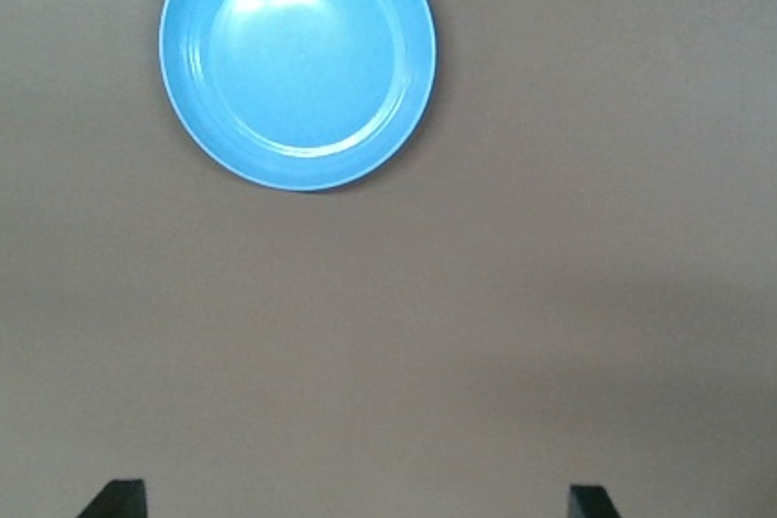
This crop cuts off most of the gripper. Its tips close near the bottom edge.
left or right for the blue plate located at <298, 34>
left
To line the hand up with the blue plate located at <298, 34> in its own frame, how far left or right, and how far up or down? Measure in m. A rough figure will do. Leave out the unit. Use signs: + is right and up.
-0.07, 0.17
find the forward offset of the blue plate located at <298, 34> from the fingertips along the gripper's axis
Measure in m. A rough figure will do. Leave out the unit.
0.39
